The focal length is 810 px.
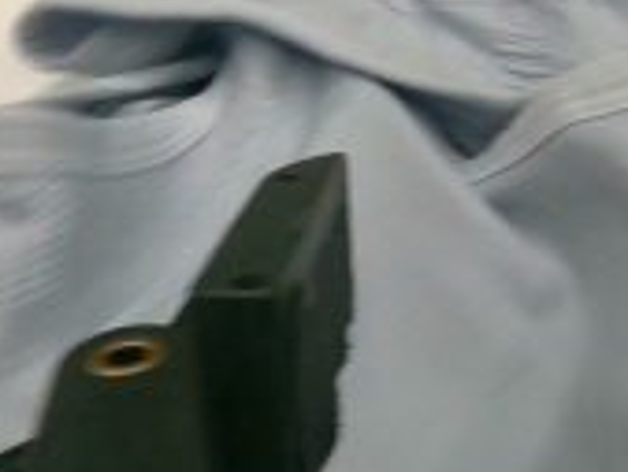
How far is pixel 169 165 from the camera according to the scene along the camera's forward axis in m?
0.234

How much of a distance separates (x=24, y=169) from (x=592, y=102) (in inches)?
5.95

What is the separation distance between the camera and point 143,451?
0.221 feet

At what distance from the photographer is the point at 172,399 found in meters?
0.073

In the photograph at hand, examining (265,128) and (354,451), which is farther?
(265,128)

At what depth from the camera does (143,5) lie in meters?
0.250

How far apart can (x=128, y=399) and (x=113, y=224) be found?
15.9 cm

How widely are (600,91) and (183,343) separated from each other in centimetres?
17.0

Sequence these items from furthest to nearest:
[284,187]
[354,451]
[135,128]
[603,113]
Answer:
[135,128] → [603,113] → [354,451] → [284,187]

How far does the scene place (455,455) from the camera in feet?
0.577

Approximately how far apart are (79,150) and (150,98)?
0.034 m

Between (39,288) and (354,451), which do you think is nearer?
(354,451)

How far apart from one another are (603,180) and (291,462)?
146 millimetres

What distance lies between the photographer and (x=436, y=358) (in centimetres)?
18.9

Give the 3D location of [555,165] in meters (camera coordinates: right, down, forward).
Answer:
(0.064, -0.019, 0.206)

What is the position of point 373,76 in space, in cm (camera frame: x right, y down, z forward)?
(1.8, -4.6, 23.7)

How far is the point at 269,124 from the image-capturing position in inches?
9.33

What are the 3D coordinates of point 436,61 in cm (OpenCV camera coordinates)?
(3.7, -5.2, 23.9)

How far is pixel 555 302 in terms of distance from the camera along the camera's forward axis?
19.2 centimetres

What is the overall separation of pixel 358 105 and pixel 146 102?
66 mm

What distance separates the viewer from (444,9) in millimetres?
260

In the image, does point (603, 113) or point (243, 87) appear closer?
point (603, 113)

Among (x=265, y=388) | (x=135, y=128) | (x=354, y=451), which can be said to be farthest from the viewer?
(x=135, y=128)
